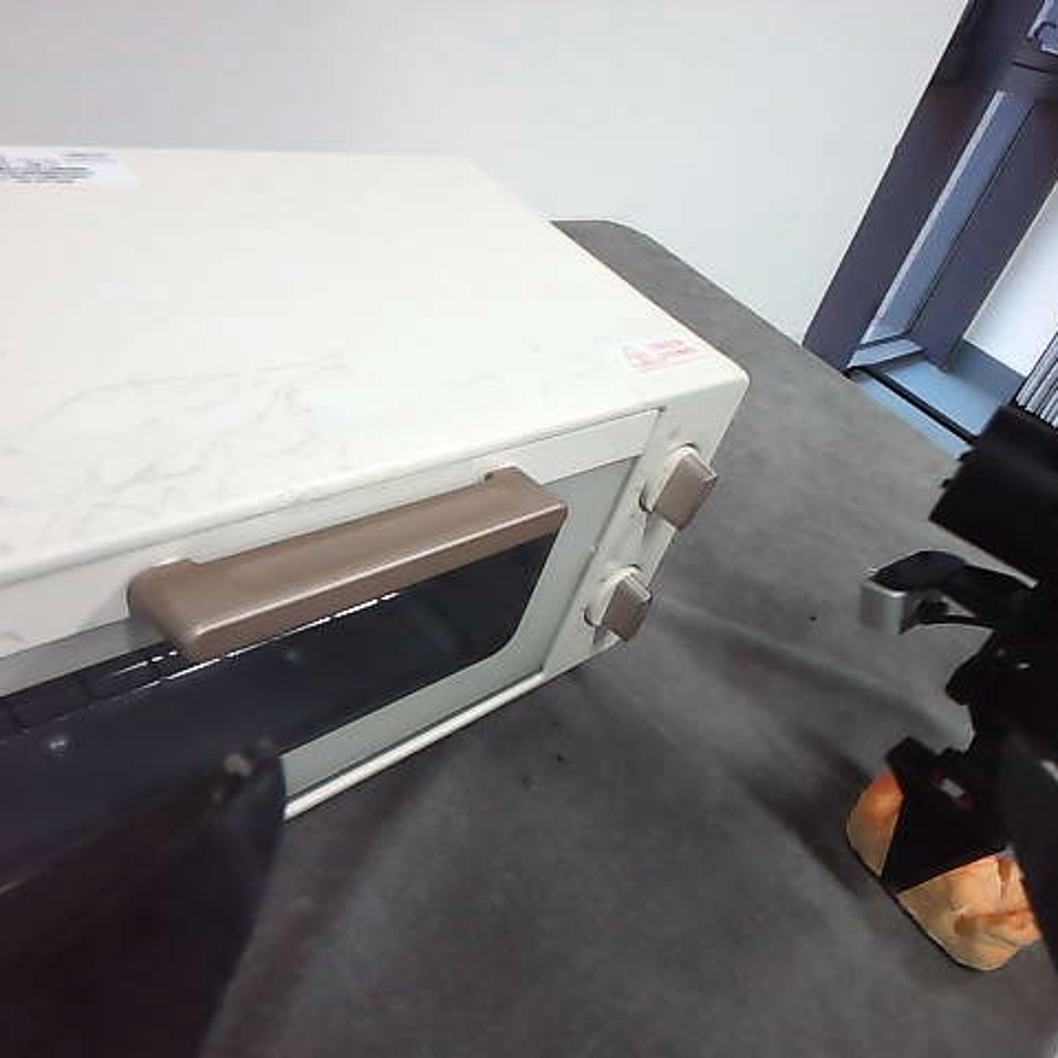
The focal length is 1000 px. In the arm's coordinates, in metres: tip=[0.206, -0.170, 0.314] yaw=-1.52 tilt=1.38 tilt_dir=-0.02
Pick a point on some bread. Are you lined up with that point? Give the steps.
Bread: at (992, 909)
Going straight down, the gripper lands: below the image
Offset right in the image: about 0.255 m
Offset up in the image: about 0.222 m
Image right, in the arm's axes = (cos(yaw), sin(yaw)) = (cos(-1.52), sin(-1.52)) = (0.051, -0.999)
Image up, in the arm's axes = (-sin(yaw), cos(yaw)) = (0.999, 0.051)
Move = offset right * image right + offset up * image up = 0.255 * (0.051, -0.999) + 0.222 * (0.999, 0.051) = (0.235, -0.243) m
Target = tip + move = (0.206, -0.170) + (0.235, -0.243) = (0.441, -0.413) m
Distance to move = sqrt(0.235^2 + (-0.243)^2) = 0.338 m
Lined up (within 0.02 m)? 0.338 >= 0.02, so no
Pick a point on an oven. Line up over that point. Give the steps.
Oven: at (278, 397)
Going straight down, the gripper lands: below the image
Offset right in the image: about -0.095 m
Offset up in the image: about 0.191 m
Image right, in the arm's axes = (cos(yaw), sin(yaw)) = (cos(-1.52), sin(-1.52)) = (0.051, -0.999)
Image up, in the arm's axes = (-sin(yaw), cos(yaw)) = (0.999, 0.051)
Move = offset right * image right + offset up * image up = -0.095 * (0.051, -0.999) + 0.191 * (0.999, 0.051) = (0.186, 0.105) m
Target = tip + move = (0.206, -0.170) + (0.186, 0.105) = (0.392, -0.065) m
Distance to move = sqrt(0.186^2 + 0.105^2) = 0.214 m
Lined up before the move (within 0.02 m)? 0.214 >= 0.02, so no
